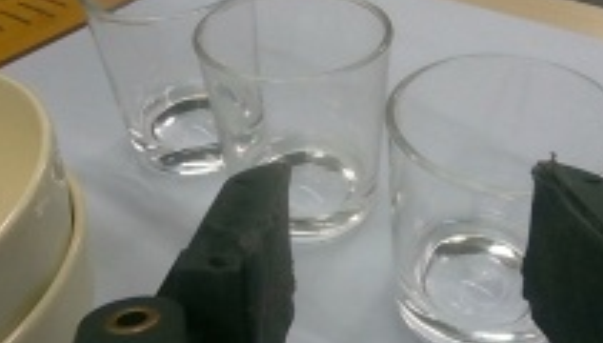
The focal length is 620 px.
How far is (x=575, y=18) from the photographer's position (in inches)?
17.56

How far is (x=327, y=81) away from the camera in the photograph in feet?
0.678

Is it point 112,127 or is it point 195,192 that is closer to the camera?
point 195,192

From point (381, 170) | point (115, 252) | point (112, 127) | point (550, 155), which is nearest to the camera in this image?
point (550, 155)

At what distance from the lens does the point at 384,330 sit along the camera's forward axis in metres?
0.228

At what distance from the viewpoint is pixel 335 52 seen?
26.2 centimetres

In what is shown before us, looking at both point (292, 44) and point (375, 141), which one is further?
point (292, 44)

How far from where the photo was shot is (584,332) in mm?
78

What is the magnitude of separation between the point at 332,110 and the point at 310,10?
0.205 ft

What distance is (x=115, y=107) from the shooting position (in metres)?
0.351

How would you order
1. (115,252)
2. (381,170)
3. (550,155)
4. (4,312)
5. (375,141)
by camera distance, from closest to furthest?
(4,312) < (550,155) < (375,141) < (115,252) < (381,170)

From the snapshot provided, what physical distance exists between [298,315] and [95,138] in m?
0.159

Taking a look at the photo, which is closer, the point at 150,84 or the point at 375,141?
the point at 375,141

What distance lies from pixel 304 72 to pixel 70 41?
0.691 ft

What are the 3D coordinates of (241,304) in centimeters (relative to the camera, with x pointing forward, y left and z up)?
(7.3, 0.7, -1.5)

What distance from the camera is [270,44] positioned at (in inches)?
10.51

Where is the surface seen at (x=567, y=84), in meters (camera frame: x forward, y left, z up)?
(0.197, -0.087, 0.029)

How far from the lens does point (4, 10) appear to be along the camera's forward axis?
44.9 cm

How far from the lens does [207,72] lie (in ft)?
0.726

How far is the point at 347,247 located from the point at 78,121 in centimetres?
17.2

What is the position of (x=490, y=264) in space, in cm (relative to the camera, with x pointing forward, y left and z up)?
(17.8, -5.5, -2.7)

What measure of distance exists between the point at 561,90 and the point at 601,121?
1.8cm

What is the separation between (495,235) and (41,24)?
365 mm
